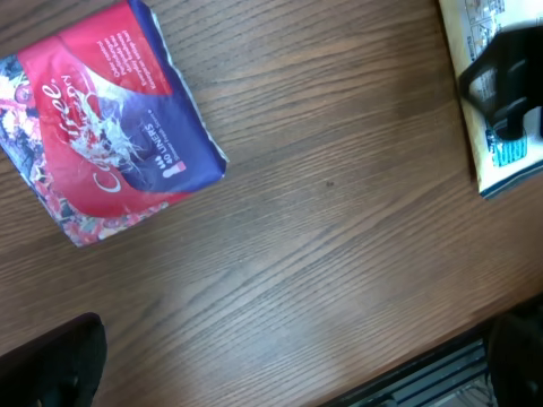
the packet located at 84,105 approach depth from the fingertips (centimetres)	16.3
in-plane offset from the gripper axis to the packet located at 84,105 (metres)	left 0.130, up 0.027
